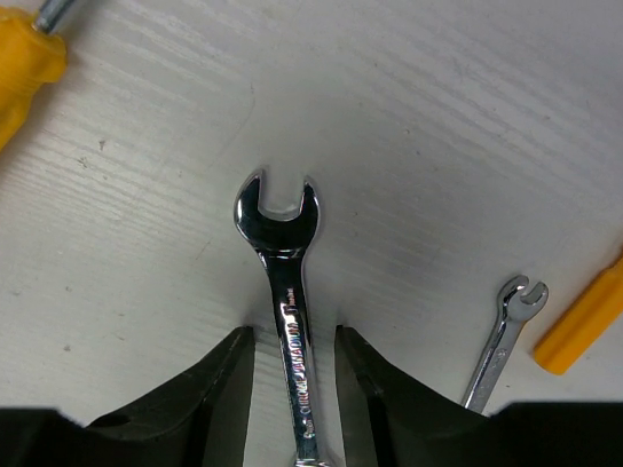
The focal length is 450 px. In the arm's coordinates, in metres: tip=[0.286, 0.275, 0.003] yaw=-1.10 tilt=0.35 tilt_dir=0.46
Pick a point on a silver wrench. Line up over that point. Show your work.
Silver wrench: at (288, 322)
Where the gripper would land: (292, 335)
Offset right in the image ~ -0.002 m
Offset up in the image ~ 0.008 m
Image right, in the arm's axes = (cos(yaw), sin(yaw)) = (cos(-1.10), sin(-1.10)) = (0.454, -0.891)
Image up, in the arm's axes = (-sin(yaw), cos(yaw)) = (0.891, 0.454)
Move = offset right * image right + offset up * image up = -0.002 * (0.454, -0.891) + 0.008 * (0.891, 0.454) = (0.006, 0.005) m
Target = tip + move = (0.286, 0.275) + (0.006, 0.005) = (0.292, 0.280) m
Length of the move = sqrt(0.006**2 + 0.005**2) = 0.008 m
Lined up to begin with (within 0.02 m)? 0.008 < 0.02, so yes
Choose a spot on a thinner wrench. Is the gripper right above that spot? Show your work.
Thinner wrench: at (503, 337)
Where the gripper would land: (292, 335)
Offset right in the image ~ 0.068 m
Offset up in the image ~ 0.000 m
Image right, in the arm's axes = (cos(yaw), sin(yaw)) = (cos(-1.10), sin(-1.10)) = (0.454, -0.891)
Image up, in the arm's axes = (-sin(yaw), cos(yaw)) = (0.891, 0.454)
Move = offset right * image right + offset up * image up = 0.068 * (0.454, -0.891) + 0.000 * (0.891, 0.454) = (0.031, -0.061) m
Target = tip + move = (0.286, 0.275) + (0.031, -0.061) = (0.317, 0.214) m
Length of the move = sqrt(0.031**2 + (-0.061)**2) = 0.068 m
Lined up (within 0.02 m)? 0.068 >= 0.02, so no
